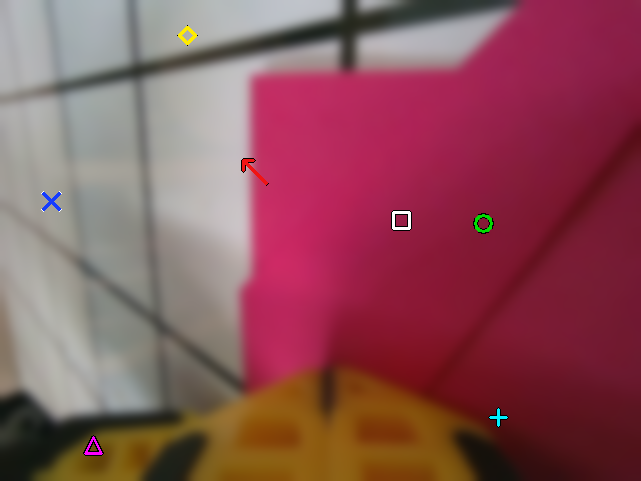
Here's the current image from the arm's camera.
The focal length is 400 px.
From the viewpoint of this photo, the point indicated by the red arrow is 10.6 centimeters away.
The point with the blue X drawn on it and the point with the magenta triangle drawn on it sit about 20.5 centimeters from each other.
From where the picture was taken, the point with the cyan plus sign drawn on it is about 6.8 centimeters away.
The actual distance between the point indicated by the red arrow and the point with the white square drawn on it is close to 5.1 centimeters.
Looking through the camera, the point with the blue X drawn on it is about 26.4 centimeters away.
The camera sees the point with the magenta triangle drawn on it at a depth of 11.8 centimeters.
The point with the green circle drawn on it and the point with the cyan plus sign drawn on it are 3.4 centimeters apart.
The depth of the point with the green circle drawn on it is 6.4 centimeters.
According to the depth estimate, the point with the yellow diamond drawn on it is 11.5 centimeters from the camera.
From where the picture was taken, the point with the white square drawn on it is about 7.4 centimeters away.
